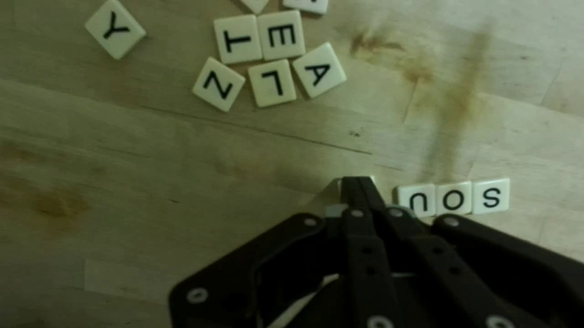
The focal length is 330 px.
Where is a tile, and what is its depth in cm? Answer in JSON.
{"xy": [317, 66], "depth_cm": 15.0}
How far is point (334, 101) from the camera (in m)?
0.159
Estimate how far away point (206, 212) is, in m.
0.180
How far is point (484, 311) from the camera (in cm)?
7.2
